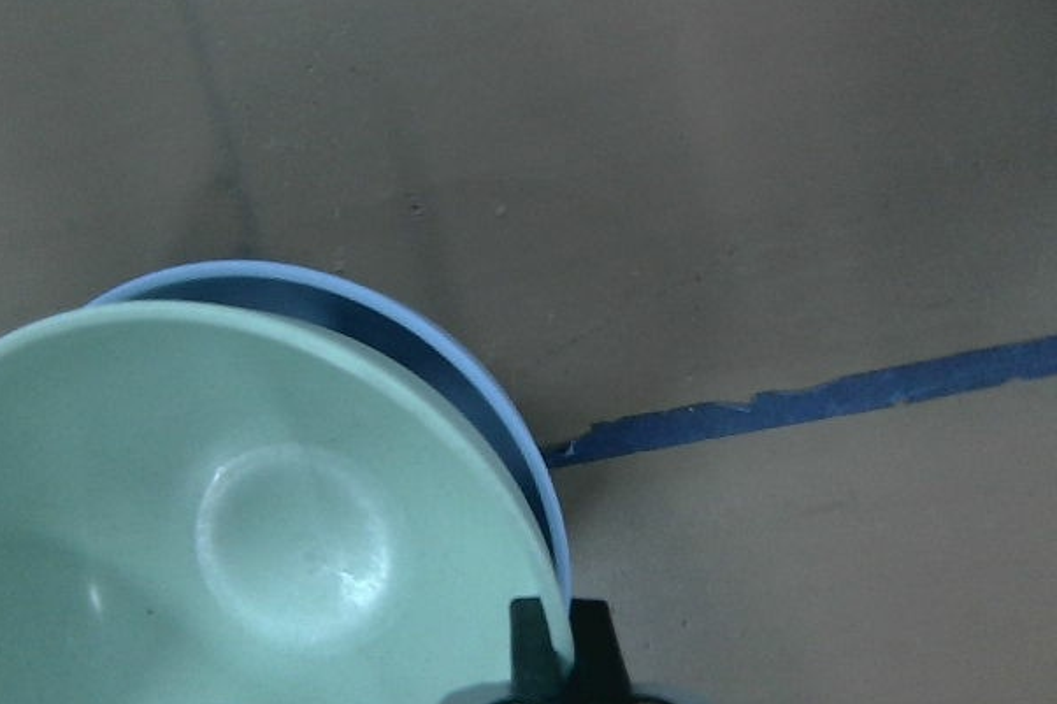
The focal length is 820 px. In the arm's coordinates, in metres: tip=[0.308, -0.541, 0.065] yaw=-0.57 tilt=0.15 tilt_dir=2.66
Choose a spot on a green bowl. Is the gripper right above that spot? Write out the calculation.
Green bowl: pixel (223, 539)
Spot straight below the gripper: (576, 537)
Offset right in the picture ~ -0.086 m
Offset up in the picture ~ 0.009 m
Picture right, in the arm's axes = (cos(yaw), sin(yaw)) = (cos(-0.57), sin(-0.57)) = (0.842, -0.540)
Picture up, in the arm's axes = (-sin(yaw), cos(yaw)) = (0.540, 0.842)
Move = offset right * picture right + offset up * picture up = -0.086 * (0.842, -0.540) + 0.009 * (0.540, 0.842) = (-0.068, 0.054) m
Target = tip + move = (0.308, -0.541) + (-0.068, 0.054) = (0.240, -0.487) m
Length of the move = sqrt((-0.068)**2 + 0.054**2) = 0.087 m
Lined up (within 0.02 m)? 0.087 >= 0.02, so no
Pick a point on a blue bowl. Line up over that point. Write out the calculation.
Blue bowl: pixel (302, 294)
Spot straight below the gripper: (576, 537)
Offset right in the picture ~ -0.069 m
Offset up in the picture ~ 0.069 m
Picture right, in the arm's axes = (cos(yaw), sin(yaw)) = (cos(-0.57), sin(-0.57)) = (0.842, -0.540)
Picture up, in the arm's axes = (-sin(yaw), cos(yaw)) = (0.540, 0.842)
Move = offset right * picture right + offset up * picture up = -0.069 * (0.842, -0.540) + 0.069 * (0.540, 0.842) = (-0.021, 0.095) m
Target = tip + move = (0.308, -0.541) + (-0.021, 0.095) = (0.287, -0.446) m
Length of the move = sqrt((-0.021)**2 + 0.095**2) = 0.097 m
Already lined up (within 0.02 m)? 0.097 >= 0.02, so no
